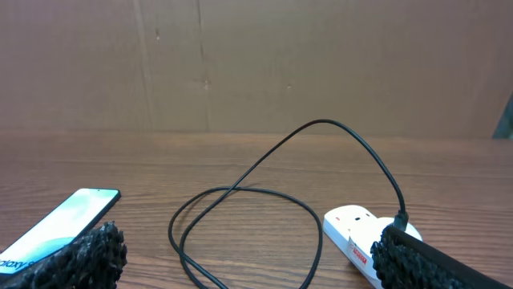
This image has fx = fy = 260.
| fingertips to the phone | 37.3 cm |
